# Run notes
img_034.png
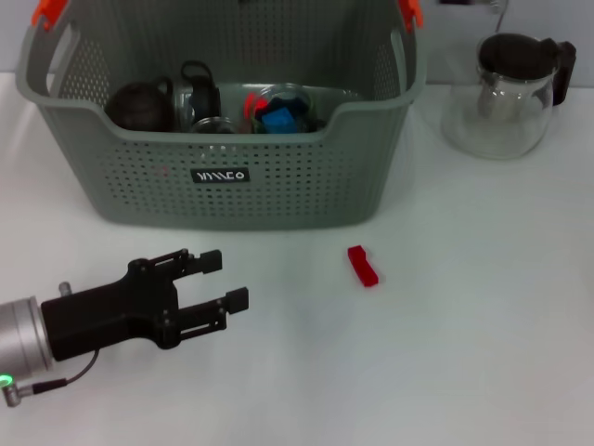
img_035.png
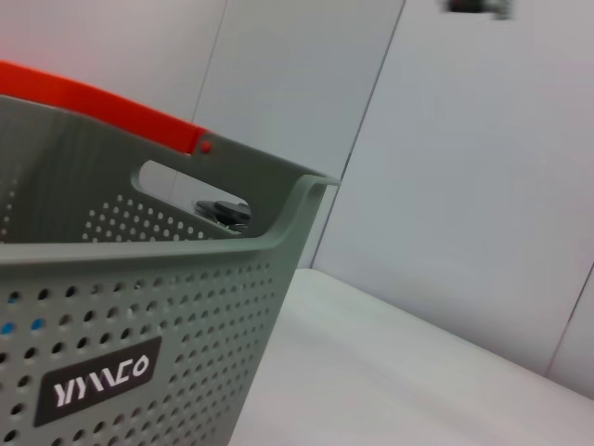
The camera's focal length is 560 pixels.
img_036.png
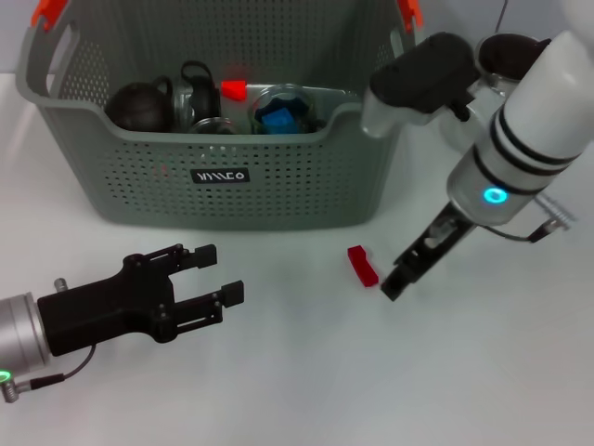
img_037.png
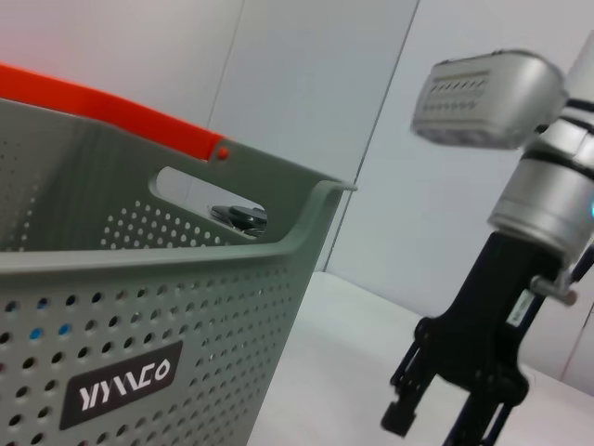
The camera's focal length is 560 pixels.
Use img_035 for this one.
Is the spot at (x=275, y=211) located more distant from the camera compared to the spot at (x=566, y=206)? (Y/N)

N

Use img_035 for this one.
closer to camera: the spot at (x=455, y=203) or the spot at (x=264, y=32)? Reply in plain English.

That would be the spot at (x=264, y=32).

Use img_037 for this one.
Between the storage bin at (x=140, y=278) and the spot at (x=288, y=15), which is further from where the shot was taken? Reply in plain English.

My answer is the spot at (x=288, y=15).

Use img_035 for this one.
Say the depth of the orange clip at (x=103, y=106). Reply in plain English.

44.5 cm, roughly.

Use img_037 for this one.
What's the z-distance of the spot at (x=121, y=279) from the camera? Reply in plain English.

I'd say 19.7 cm.

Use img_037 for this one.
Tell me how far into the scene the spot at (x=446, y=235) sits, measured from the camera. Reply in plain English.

Approximately 87.7 cm.

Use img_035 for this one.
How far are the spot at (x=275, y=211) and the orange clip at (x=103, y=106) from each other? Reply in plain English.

It's about 17.0 cm.

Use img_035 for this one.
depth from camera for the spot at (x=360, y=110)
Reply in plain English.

Roughly 91.0 cm.

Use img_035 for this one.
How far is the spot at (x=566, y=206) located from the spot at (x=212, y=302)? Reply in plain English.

approx 68.4 cm

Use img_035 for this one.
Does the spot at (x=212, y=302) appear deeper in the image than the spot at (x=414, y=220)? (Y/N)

N

